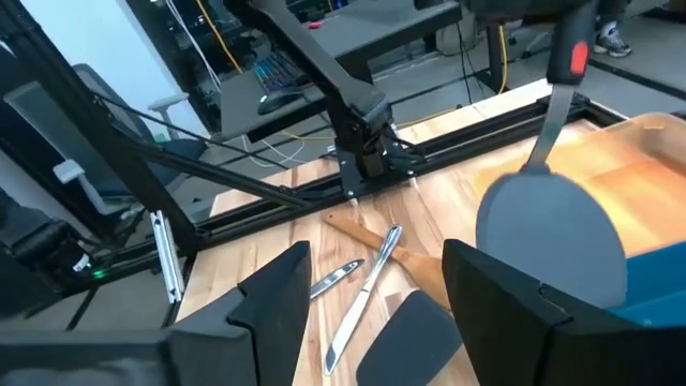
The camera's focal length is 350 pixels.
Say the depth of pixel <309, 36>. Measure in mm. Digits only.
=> 533
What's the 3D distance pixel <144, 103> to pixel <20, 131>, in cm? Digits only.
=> 129.2
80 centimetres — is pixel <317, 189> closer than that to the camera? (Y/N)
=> Y
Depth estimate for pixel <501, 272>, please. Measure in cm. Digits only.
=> 8.0
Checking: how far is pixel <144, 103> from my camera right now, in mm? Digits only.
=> 3114
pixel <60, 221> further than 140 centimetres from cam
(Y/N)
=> N
